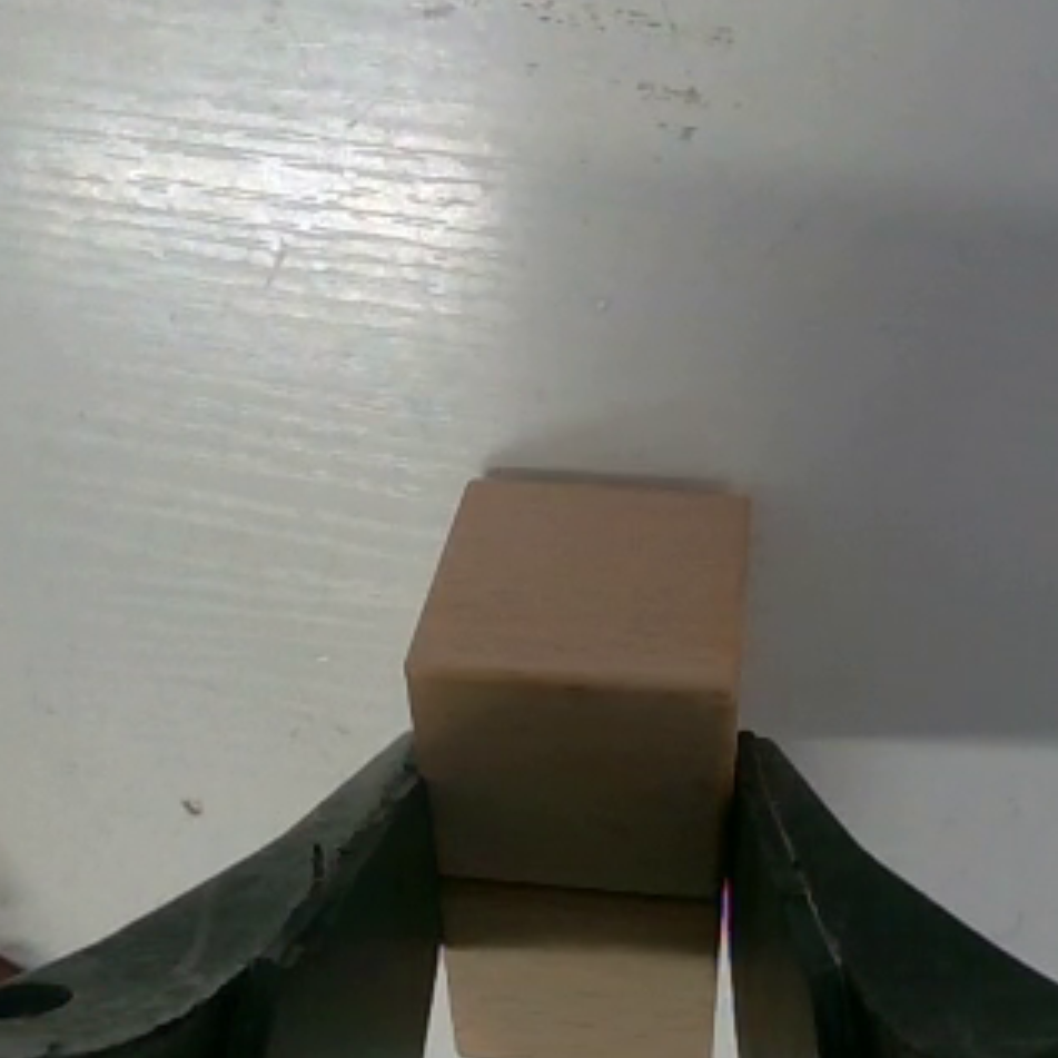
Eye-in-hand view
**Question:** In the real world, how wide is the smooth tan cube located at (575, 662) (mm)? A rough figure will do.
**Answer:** 29 millimetres

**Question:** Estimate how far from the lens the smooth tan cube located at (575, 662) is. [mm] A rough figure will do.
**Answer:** 118 millimetres

